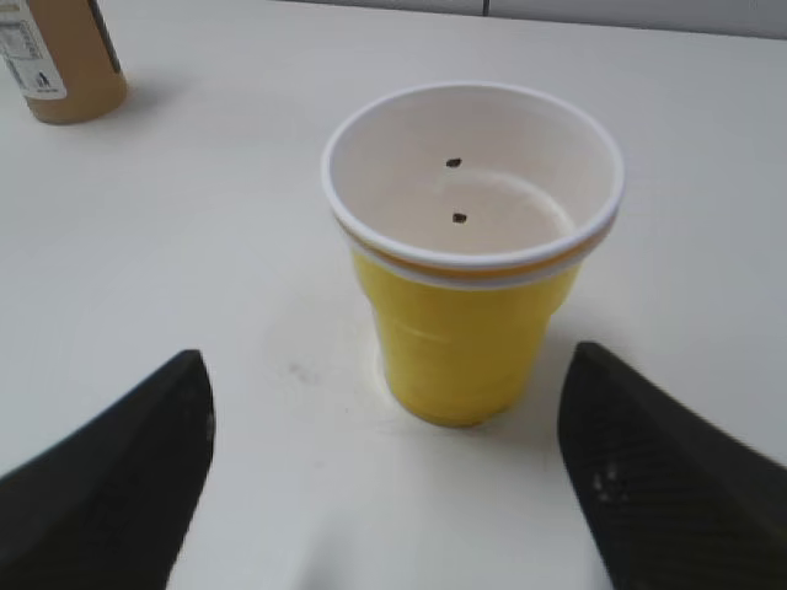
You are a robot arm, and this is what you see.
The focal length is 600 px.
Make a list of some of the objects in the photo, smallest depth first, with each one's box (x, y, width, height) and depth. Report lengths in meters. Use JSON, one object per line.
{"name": "yellow and white cup", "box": [322, 82, 301, 345], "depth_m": 0.184}
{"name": "brown bottle", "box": [0, 0, 127, 124], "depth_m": 0.291}

